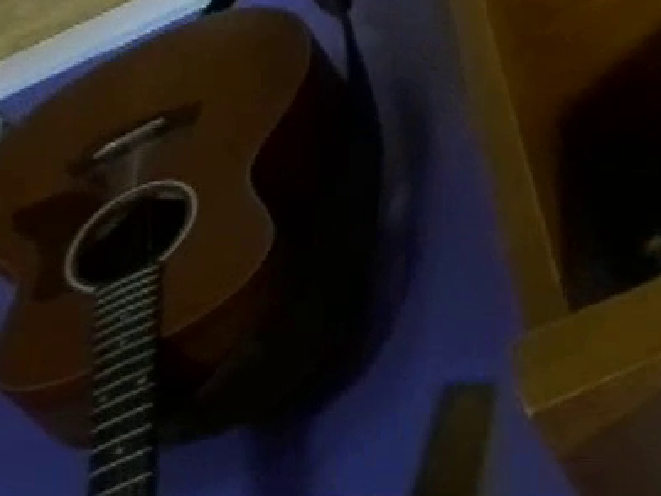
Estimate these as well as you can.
Input: Please report the distance between the lens and the spot at pixel <513, 132>.
Output: From where the picture was taken, the spot at pixel <513, 132> is about 0.507 m away.
Input: Am I right that the spot at pixel <388, 299> is closer to the camera than the spot at pixel <182, 326>, or not?
Output: nope
Input: From where this photo was taken, how far away is the spot at pixel <521, 252>?
Output: The depth at the spot at pixel <521, 252> is 0.446 m.
Input: Give the depth of the spot at pixel <46, 22> relative to the camera.
Output: The spot at pixel <46, 22> has a depth from the camera of 1.846 m.
Input: Range to the spot at pixel <274, 439>?
Output: The z-distance from the camera to the spot at pixel <274, 439> is 1.057 m.
